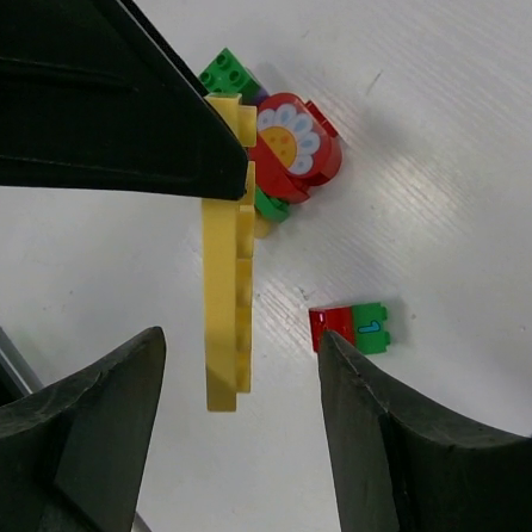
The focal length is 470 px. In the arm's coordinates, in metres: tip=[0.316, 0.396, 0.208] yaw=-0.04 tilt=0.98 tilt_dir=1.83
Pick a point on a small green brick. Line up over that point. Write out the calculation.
Small green brick: at (372, 338)
Where the gripper would land: (239, 339)
Offset right in the image ~ 0.012 m
Offset up in the image ~ -0.011 m
Image right, in the arm's axes = (cos(yaw), sin(yaw)) = (cos(-0.04), sin(-0.04)) = (0.999, -0.040)
Image up, in the arm's axes = (-sin(yaw), cos(yaw)) = (0.040, 0.999)
Move = offset right * image right + offset up * image up = 0.012 * (0.999, -0.040) + (-0.011) * (0.040, 0.999) = (0.012, -0.011) m
New position = tip + move = (0.316, 0.396) + (0.012, -0.011) = (0.328, 0.385) m
Length of the move = sqrt(0.012**2 + (-0.011)**2) = 0.016 m
Lined up already (within 0.02 m)? 0.016 < 0.02, so yes
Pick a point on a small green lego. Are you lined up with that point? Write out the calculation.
Small green lego: at (274, 209)
Where the gripper would land: (239, 339)
Offset right in the image ~ -0.052 m (measured parallel to the ground, though from here the point appears right of the landing spot)
Offset up in the image ~ 0.073 m
Image right, in the arm's axes = (cos(yaw), sin(yaw)) = (cos(-0.04), sin(-0.04)) = (0.999, -0.040)
Image up, in the arm's axes = (-sin(yaw), cos(yaw)) = (0.040, 0.999)
Move = offset right * image right + offset up * image up = -0.052 * (0.999, -0.040) + 0.073 * (0.040, 0.999) = (-0.049, 0.075) m
New position = tip + move = (0.316, 0.396) + (-0.049, 0.075) = (0.267, 0.471) m
Length of the move = sqrt((-0.049)**2 + 0.075**2) = 0.090 m
Lined up (within 0.02 m)? 0.090 >= 0.02, so no
